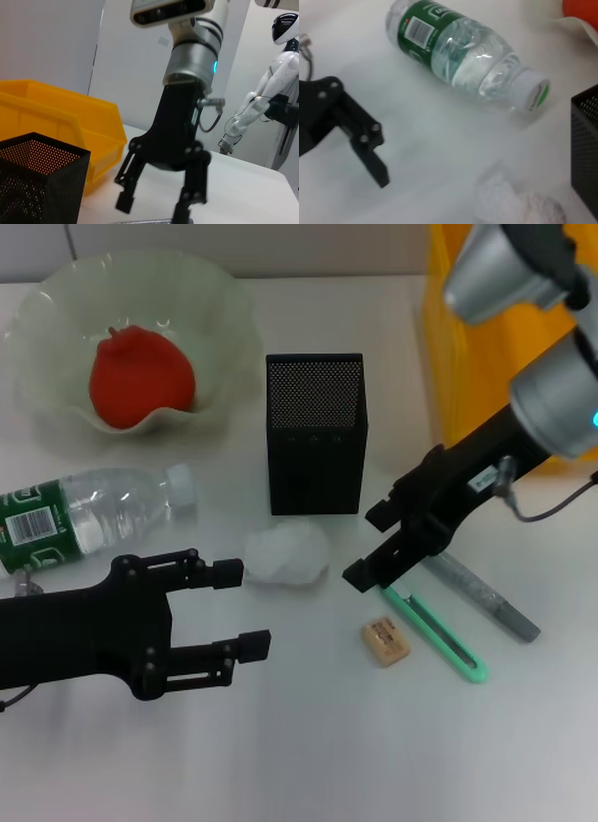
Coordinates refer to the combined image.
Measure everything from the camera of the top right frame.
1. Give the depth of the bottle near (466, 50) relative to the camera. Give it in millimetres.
306
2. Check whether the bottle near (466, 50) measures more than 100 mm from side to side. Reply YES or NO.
NO.
